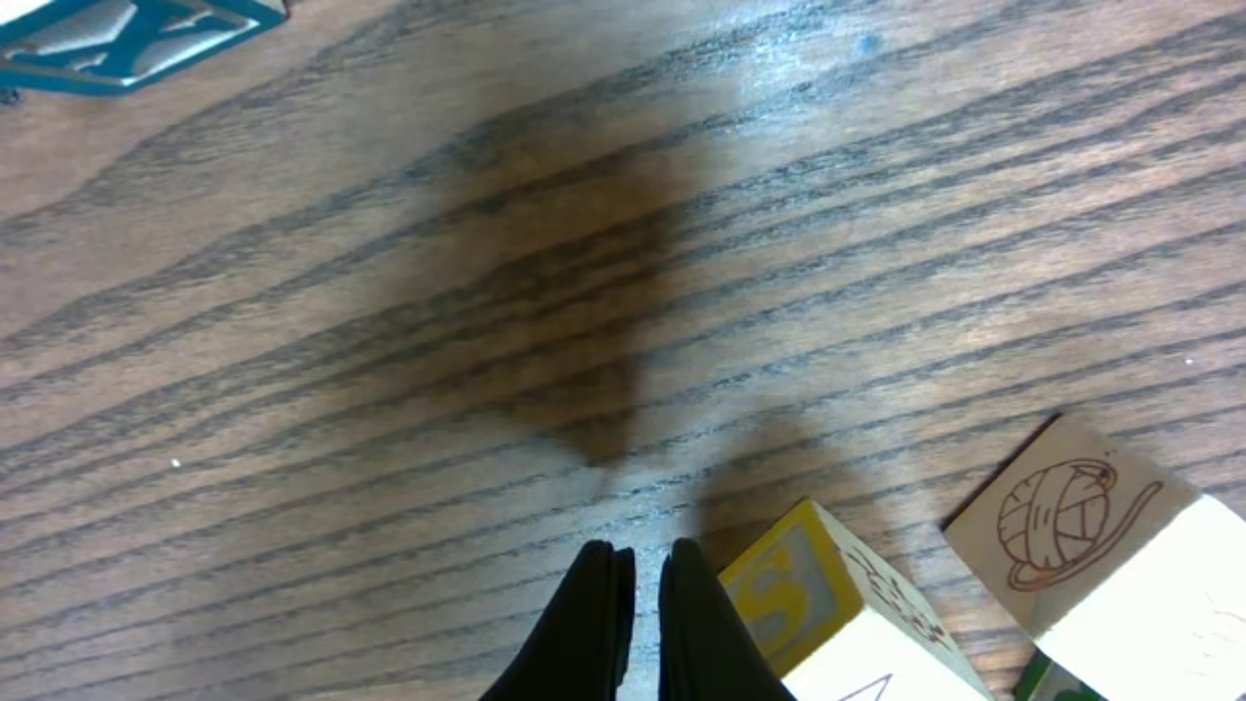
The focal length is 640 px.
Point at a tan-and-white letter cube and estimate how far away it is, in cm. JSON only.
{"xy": [1104, 552], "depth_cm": 8.7}
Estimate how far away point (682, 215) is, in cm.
9.9
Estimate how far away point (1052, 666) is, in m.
0.12
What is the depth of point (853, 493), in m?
0.11
